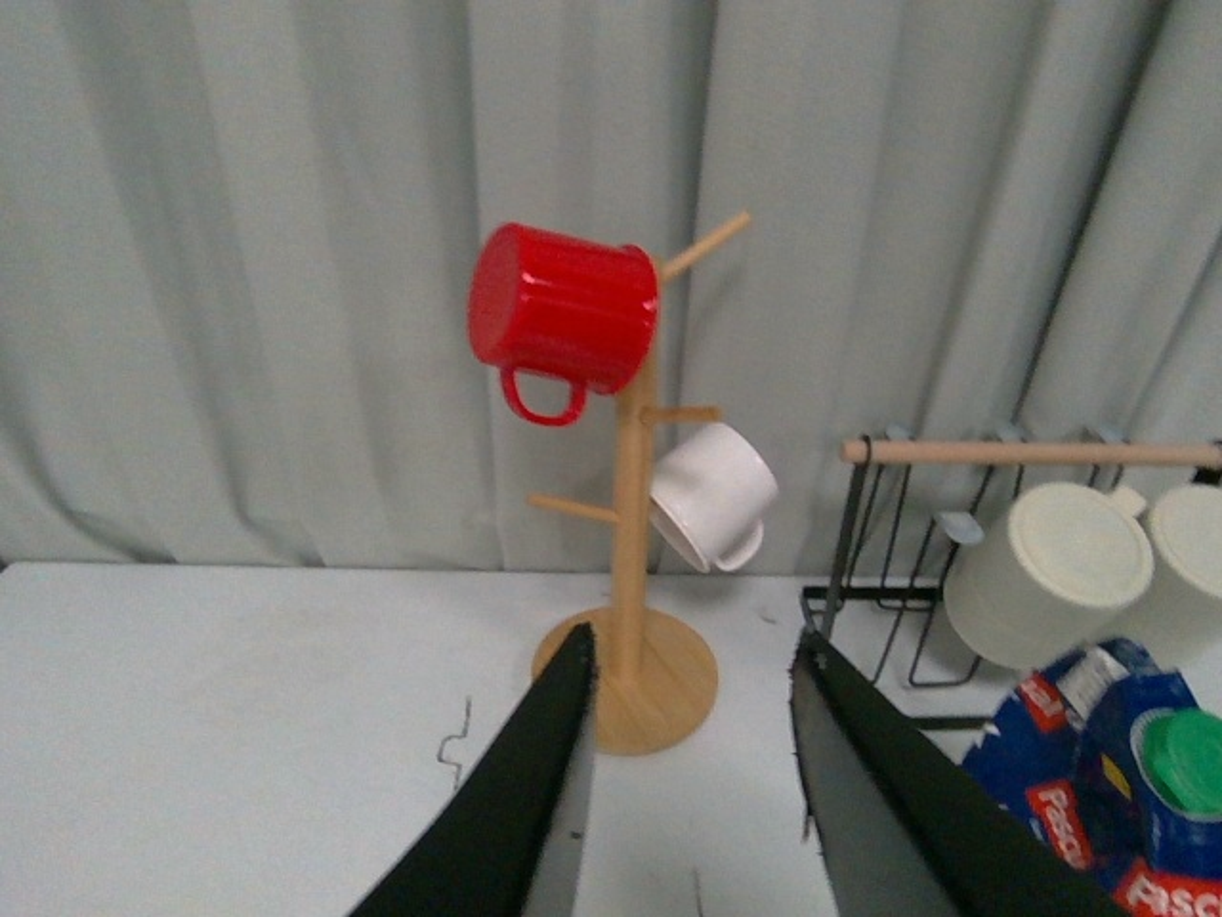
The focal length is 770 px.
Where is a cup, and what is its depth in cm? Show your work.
Location: (715, 488)
Opposite edges: (666, 541), (764, 462)
Apparent size = sqrt((764 - 666)^2 + (541 - 462)^2) = 126 px
Real size: about 7.9 cm
Depth = focal length * real size / apparent size = 770 * 7.9 / 126 = 48.3 cm
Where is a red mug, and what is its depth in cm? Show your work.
Location: (562, 306)
Opposite edges: (468, 312), (648, 347)
Apparent size = sqrt((648 - 468)^2 + (347 - 312)^2) = 183 px
Real size: about 8.8 cm
Depth = focal length * real size / apparent size = 770 * 8.8 / 183 = 37.0 cm
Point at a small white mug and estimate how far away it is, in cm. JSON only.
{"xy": [1173, 619], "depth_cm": 42.3}
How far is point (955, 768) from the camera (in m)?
0.074
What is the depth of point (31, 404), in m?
0.516
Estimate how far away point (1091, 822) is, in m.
0.280
